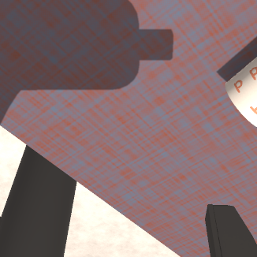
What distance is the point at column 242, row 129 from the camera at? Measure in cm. The range from the camera to the point at column 242, row 129 is 23.9 centimeters.
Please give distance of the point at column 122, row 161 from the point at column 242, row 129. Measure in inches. The real-world distance between the point at column 122, row 161 and the point at column 242, row 129 is approximately 3.3 inches.
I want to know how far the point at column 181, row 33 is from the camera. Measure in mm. The point at column 181, row 33 is at a depth of 197 millimeters.
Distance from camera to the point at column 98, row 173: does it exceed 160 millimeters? Yes
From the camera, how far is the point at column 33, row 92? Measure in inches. Along the camera's viewing axis, the point at column 33, row 92 is 8.8 inches out.
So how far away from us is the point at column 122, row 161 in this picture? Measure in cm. Seen from the camera, the point at column 122, row 161 lies at a depth of 26.1 centimeters.
